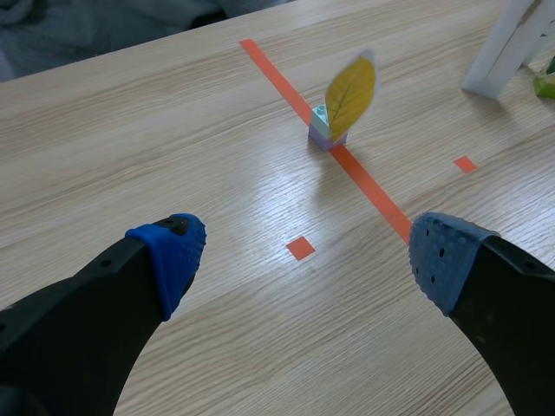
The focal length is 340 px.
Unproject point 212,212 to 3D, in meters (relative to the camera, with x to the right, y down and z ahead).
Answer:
(-0.067, -0.002, 0.337)

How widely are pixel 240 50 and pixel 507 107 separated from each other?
35.7 centimetres

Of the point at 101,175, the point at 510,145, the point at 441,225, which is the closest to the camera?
the point at 441,225

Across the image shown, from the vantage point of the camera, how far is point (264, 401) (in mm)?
254

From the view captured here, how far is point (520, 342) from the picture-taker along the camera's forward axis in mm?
79

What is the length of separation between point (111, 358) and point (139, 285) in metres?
0.018

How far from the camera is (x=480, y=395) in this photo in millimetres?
258

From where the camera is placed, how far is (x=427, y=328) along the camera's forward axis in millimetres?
284

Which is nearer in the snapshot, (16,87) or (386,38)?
(16,87)

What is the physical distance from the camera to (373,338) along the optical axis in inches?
10.98

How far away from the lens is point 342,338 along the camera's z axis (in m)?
0.279

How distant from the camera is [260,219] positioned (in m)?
0.334

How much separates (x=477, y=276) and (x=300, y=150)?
305 millimetres

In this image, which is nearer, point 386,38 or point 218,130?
point 218,130

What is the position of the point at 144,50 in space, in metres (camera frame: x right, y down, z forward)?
(-0.188, -0.228, 0.468)

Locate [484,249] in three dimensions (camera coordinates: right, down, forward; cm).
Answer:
(5.2, 0.9, 8.7)

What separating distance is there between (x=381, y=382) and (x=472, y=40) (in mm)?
496

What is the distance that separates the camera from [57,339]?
0.063 meters

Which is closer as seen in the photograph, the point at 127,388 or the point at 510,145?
the point at 127,388

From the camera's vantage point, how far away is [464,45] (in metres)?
0.488

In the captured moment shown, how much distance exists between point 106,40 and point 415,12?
0.533 metres

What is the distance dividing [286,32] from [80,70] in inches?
11.32

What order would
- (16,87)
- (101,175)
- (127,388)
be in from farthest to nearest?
(16,87) > (101,175) > (127,388)
